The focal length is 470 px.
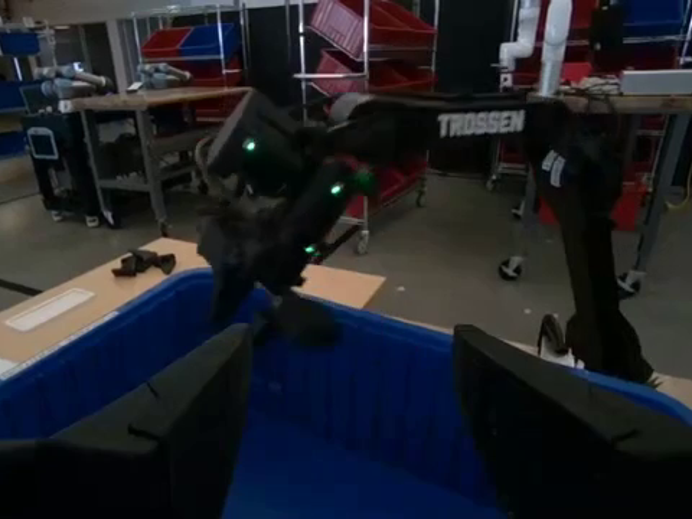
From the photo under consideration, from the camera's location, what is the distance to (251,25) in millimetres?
4696

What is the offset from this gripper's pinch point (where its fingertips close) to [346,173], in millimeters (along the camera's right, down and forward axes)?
(-3, -95, 300)

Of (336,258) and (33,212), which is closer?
(336,258)

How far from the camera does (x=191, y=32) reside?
4.699 meters

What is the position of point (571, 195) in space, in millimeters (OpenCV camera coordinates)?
(236, -67, 505)

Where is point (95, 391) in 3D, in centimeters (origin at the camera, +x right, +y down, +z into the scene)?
(-26.2, 13.8, 46.8)

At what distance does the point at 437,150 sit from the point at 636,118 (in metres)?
3.371

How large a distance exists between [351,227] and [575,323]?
8.945 ft

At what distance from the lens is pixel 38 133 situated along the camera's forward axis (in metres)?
3.408

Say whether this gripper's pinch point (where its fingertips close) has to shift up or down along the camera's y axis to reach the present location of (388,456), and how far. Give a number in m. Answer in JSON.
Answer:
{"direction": "down", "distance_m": 0.217}

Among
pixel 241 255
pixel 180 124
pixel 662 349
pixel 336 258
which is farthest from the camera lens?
pixel 180 124

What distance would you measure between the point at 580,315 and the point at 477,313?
5.944 ft

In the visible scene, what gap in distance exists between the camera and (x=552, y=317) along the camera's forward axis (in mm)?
872

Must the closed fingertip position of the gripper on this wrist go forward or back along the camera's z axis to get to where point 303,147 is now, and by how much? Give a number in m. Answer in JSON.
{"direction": "forward", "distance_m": 0.296}

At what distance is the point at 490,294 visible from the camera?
8.340ft

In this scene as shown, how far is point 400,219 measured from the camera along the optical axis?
361.8 centimetres

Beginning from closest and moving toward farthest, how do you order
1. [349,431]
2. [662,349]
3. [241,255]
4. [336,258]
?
[241,255] < [349,431] < [662,349] < [336,258]

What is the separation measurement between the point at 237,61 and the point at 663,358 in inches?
174.97

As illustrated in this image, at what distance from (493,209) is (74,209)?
11.110ft

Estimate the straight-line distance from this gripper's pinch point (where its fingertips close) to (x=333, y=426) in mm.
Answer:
519

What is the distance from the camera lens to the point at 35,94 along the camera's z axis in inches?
133.88

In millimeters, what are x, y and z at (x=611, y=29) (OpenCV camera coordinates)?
(1680, -1458, 3064)

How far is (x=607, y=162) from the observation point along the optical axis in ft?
1.614

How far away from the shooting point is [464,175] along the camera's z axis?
4.713 meters

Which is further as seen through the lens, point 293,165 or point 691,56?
point 691,56

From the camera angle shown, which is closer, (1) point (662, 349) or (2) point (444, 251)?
(1) point (662, 349)

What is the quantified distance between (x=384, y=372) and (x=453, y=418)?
87mm
